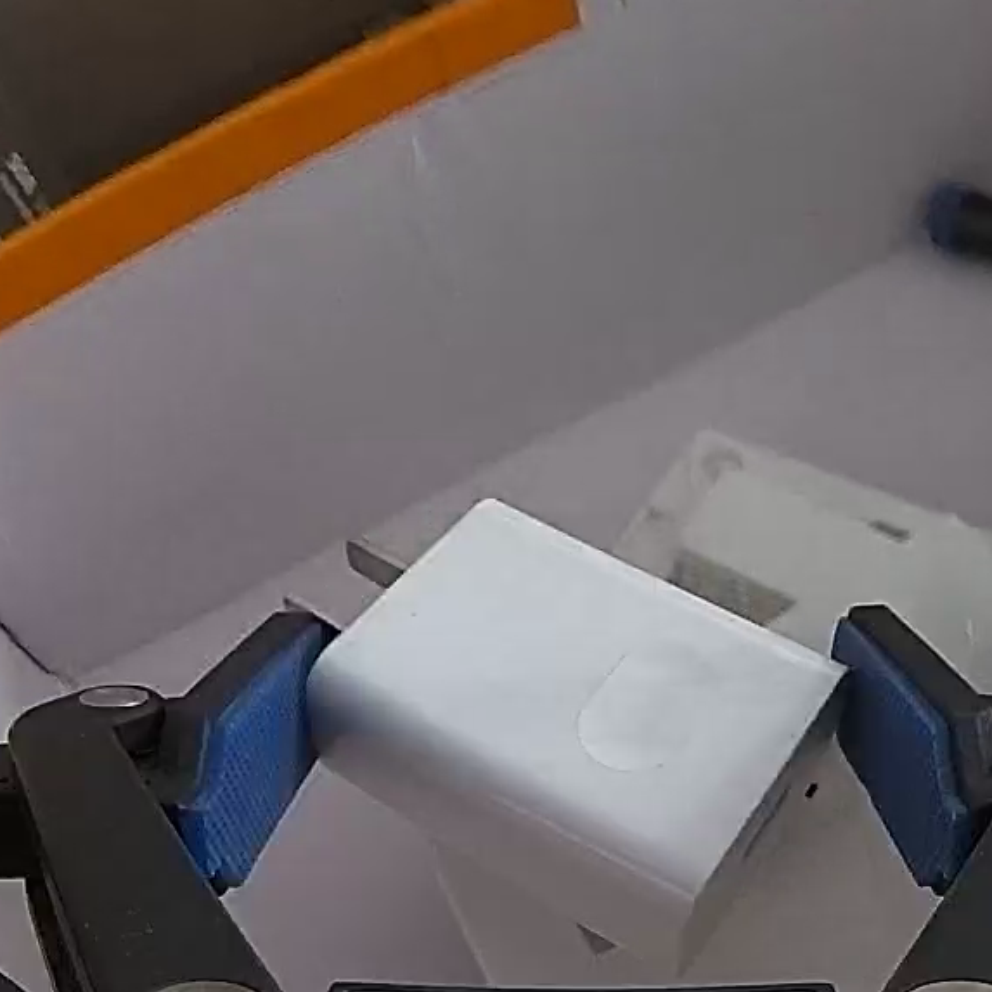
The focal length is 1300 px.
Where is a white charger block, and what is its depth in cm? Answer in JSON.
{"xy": [579, 726], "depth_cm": 12.6}
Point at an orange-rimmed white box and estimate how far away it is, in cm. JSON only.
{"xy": [606, 210], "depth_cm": 21.7}
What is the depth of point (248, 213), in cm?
18.1
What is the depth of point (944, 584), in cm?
17.5
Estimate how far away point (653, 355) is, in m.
0.25
